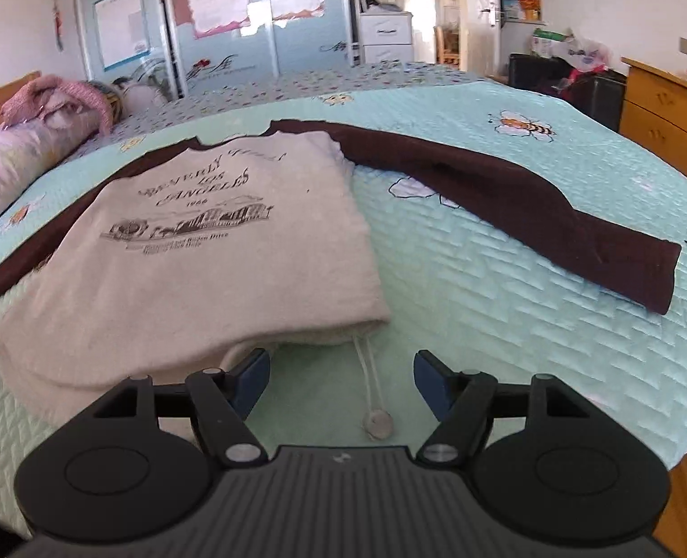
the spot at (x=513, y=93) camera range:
0.74 meters
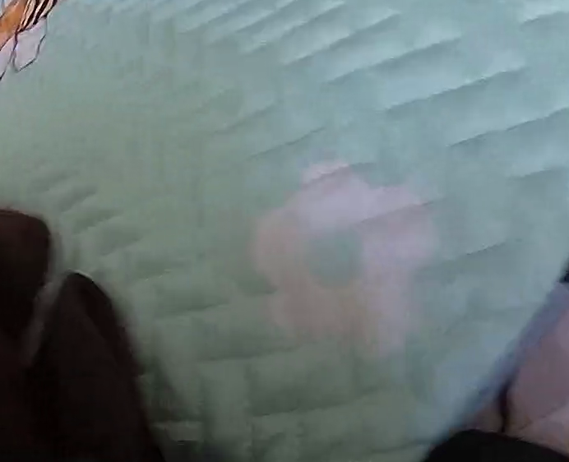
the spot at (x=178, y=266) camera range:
0.18 meters
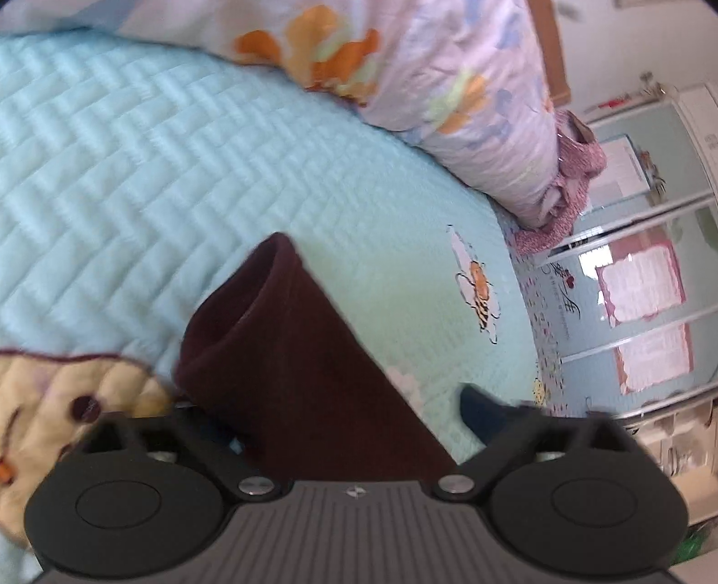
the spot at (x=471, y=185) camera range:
0.57 meters
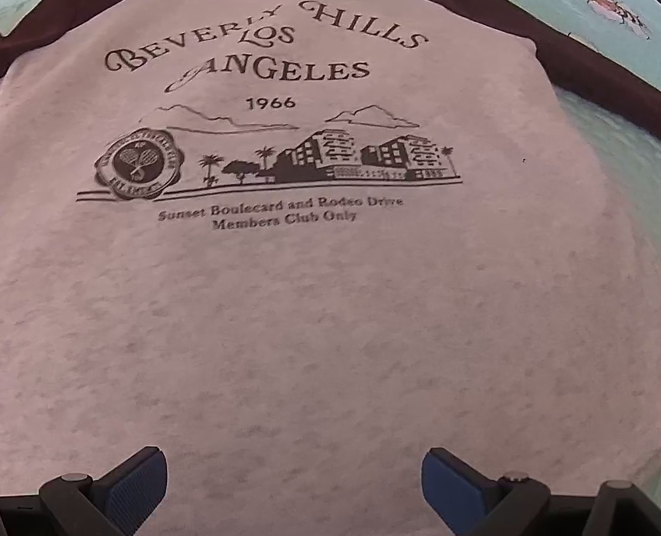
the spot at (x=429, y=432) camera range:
0.17 meters
